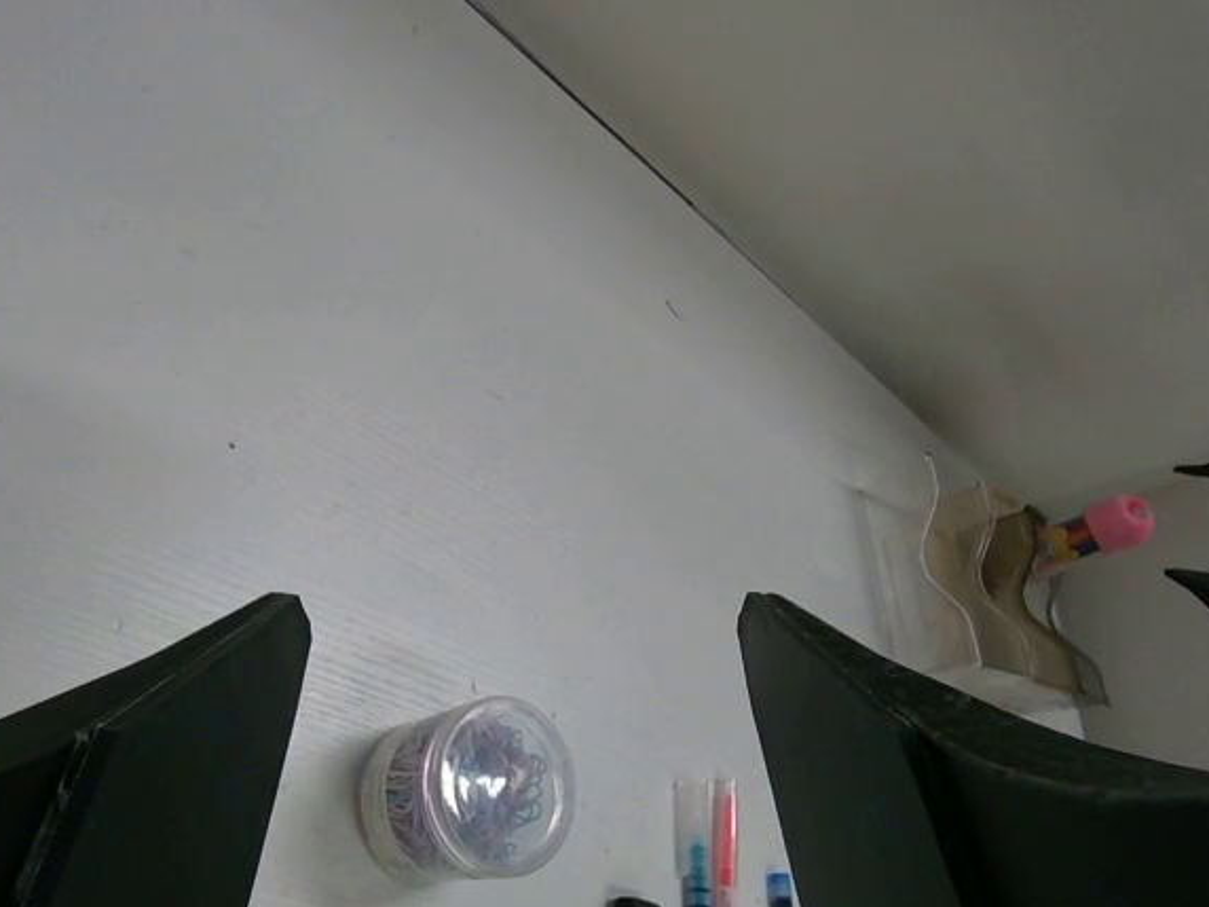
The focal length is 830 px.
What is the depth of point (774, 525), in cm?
53.5
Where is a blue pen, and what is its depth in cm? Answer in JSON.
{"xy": [690, 793], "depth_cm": 40.1}
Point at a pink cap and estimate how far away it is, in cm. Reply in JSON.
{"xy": [1123, 519], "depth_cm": 65.6}
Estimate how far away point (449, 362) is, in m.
0.393
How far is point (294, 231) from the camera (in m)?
0.360
